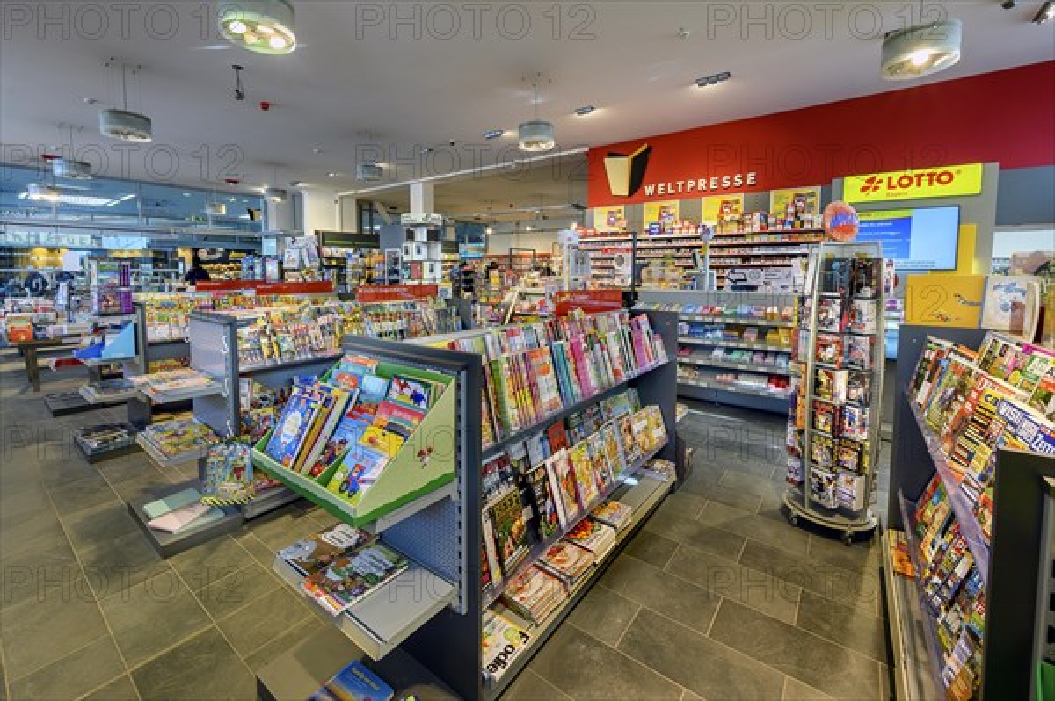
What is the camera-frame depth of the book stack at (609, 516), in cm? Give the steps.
Edges: (599, 505), (631, 524)
Real size across the line of sight ≈ 22.1 cm
Size in pixels = √((631 − 599)² + (524 − 505)²) = 37 px
Focal length ≈ 480 px
Depth = focal length × real size / size in pixels = 480 × 22.1 / 37 = 286.7 cm
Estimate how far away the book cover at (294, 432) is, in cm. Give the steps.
Edges: (308, 387), (276, 461)
Real size across the line of sight ≈ 27.5 cm
Size in pixels = √((308 − 276)² + (461 − 387)²) = 81 px
Depth = focal length × real size / size in pixels = 480 × 27.5 / 81 = 163.0 cm
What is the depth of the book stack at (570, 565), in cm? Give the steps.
Edges: (550, 547), (585, 577)
Real size across the line of sight ≈ 23.5 cm
Size in pixels = √((585 − 550)² + (577 − 547)²) = 46 px
Depth = focal length × real size / size in pixels = 480 × 23.5 / 46 = 245.2 cm
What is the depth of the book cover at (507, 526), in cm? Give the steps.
Edges: (516, 487), (504, 575)
Real size across the line of sight ≈ 35.6 cm
Size in pixels = √((516 − 504)² + (575 − 487)²) = 89 px
Depth = focal length × real size / size in pixels = 480 × 35.6 / 89 = 192.0 cm
